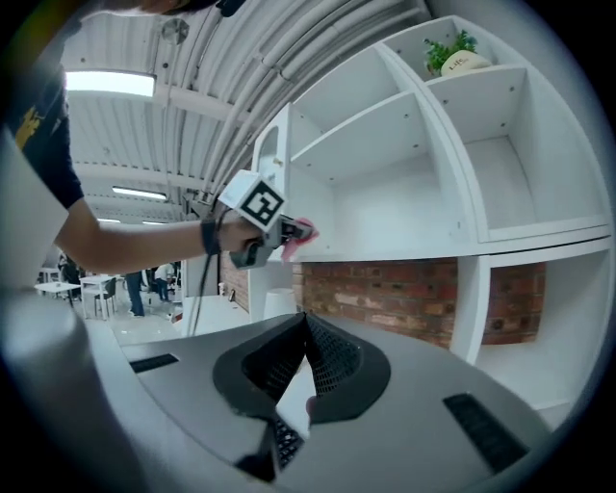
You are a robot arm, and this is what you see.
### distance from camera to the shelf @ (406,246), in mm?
393

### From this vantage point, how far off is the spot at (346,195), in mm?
556

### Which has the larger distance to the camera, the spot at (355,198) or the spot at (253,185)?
spot at (355,198)

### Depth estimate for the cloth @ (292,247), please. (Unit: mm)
329

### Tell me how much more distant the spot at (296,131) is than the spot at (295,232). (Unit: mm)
196

